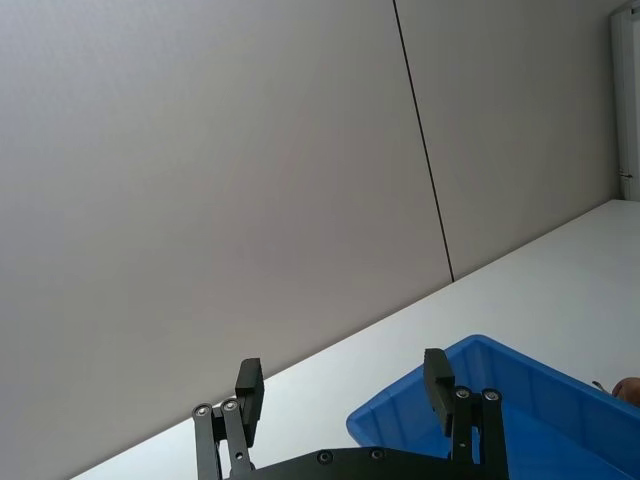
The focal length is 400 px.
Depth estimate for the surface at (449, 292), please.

About 655 mm from the camera.

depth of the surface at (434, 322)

About 589 mm.

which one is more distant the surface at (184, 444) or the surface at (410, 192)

The surface at (410, 192) is farther.

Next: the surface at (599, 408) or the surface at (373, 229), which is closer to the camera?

The surface at (599, 408) is closer to the camera.

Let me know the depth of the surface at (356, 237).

The camera is 605 mm from the surface at (356, 237).

